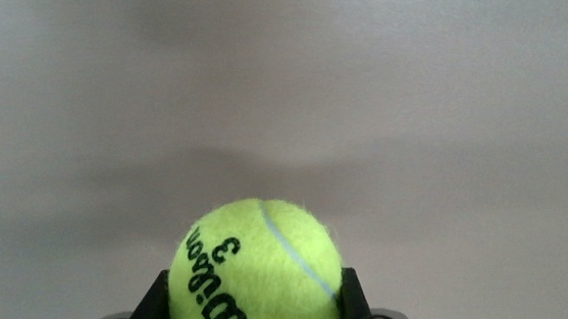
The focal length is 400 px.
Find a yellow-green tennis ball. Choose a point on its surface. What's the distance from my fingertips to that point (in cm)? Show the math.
Where the fingertips would meet: pixel (257, 284), depth ≈ 16.4 cm
Yellow-green tennis ball: pixel (255, 276), depth ≈ 12.2 cm
Forward = object depth - fingertip depth = 12.2 - 16.4 = -4.2 cm
Right of the fingertips ≈ 0.2 cm
Down from the fingertips ≈ -1.8 cm
Distance = √(forward² + right² + down²) = √((-4.2)² + 0.2² + (-1.8)²) = 4.6 cm
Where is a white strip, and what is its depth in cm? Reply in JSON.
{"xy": [285, 242], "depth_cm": 13.1}
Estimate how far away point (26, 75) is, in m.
0.206
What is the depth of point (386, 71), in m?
0.207
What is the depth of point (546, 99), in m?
0.213
